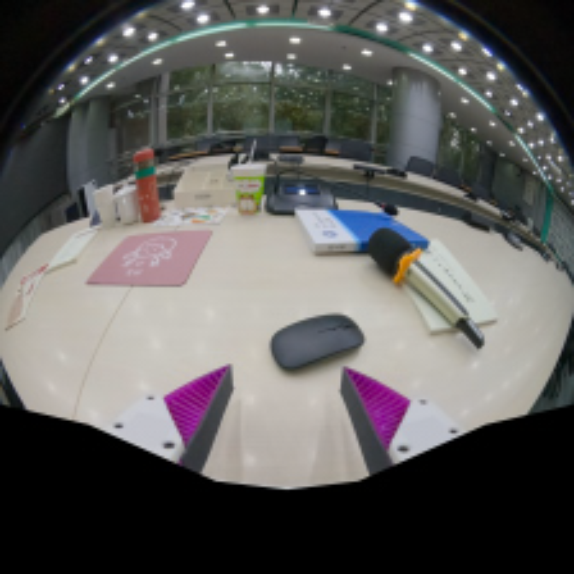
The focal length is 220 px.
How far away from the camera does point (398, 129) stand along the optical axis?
2.895 m

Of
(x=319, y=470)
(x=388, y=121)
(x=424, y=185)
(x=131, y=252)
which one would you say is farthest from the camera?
(x=388, y=121)

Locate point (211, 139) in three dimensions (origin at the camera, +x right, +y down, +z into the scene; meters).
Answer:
(-1.478, -2.853, 3.490)

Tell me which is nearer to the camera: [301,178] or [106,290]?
[106,290]

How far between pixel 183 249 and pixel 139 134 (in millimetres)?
5507

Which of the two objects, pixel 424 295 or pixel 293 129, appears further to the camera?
pixel 293 129

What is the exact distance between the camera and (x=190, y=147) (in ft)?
13.174

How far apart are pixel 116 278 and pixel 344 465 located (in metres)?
0.465

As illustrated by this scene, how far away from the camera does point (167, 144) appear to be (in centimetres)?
382.7

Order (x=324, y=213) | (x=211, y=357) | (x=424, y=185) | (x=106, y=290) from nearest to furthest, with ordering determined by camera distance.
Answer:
(x=211, y=357), (x=106, y=290), (x=324, y=213), (x=424, y=185)

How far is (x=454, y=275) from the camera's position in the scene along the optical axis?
383 millimetres

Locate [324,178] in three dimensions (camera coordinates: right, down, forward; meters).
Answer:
(0.285, -0.837, 1.581)

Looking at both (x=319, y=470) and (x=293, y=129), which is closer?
(x=319, y=470)

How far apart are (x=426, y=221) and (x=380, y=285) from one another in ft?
1.768

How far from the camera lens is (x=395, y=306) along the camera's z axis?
320 millimetres

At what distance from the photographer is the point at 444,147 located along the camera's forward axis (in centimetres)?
366.9

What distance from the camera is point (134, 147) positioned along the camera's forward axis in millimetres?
3478

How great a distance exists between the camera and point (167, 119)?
340.8 cm

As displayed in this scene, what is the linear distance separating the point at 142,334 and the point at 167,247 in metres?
0.242

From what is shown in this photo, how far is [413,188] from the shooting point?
1620 millimetres

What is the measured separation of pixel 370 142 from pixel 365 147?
2855 millimetres

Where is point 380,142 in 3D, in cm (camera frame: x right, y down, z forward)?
(242.7, -375.5, 456.9)

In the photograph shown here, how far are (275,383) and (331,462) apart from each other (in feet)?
0.339
